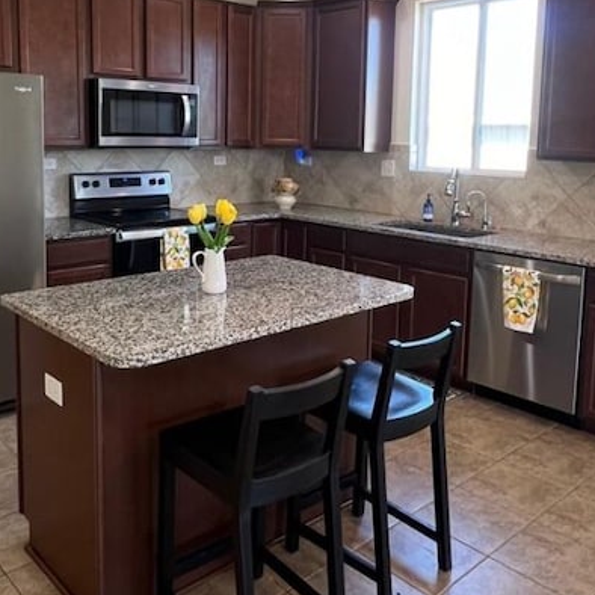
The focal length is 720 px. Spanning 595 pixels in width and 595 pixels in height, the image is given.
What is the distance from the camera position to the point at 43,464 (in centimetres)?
236

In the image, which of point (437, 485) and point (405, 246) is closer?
point (437, 485)

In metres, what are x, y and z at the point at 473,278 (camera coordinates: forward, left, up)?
(3.99, -0.97, 0.11)

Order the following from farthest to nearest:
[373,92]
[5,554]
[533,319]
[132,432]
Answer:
[373,92]
[533,319]
[5,554]
[132,432]

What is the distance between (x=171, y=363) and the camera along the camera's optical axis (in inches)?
86.4

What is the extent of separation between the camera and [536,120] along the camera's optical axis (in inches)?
165

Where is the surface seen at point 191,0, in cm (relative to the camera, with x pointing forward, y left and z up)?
(465, 70, 196)

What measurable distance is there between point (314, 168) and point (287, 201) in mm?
531

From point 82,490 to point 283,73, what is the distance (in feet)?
12.2

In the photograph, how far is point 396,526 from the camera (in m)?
2.78

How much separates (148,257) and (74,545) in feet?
7.38

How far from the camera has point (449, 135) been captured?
4795mm

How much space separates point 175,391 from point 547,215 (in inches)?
112

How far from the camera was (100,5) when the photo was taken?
4.19 metres

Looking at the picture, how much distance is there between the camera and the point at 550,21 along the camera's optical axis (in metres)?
3.78

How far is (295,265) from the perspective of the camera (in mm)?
3008

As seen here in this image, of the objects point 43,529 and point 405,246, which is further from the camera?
point 405,246

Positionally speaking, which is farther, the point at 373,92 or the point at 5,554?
the point at 373,92

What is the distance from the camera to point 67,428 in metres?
2.17

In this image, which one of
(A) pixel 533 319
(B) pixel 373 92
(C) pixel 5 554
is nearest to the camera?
(C) pixel 5 554

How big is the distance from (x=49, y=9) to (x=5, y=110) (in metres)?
0.92

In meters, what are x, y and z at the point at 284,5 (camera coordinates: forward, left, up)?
(5.01, 0.09, 2.07)

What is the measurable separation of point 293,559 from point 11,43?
307cm
